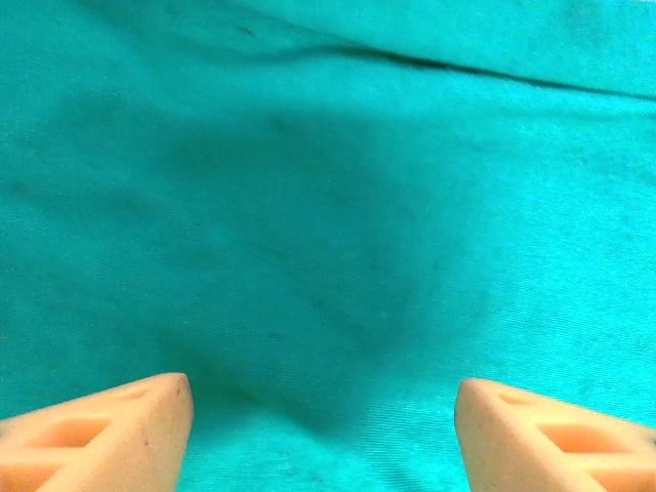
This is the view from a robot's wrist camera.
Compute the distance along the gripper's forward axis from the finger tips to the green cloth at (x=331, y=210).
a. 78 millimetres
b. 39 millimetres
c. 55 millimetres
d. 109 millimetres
b
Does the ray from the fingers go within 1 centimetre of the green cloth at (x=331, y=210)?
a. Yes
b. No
b
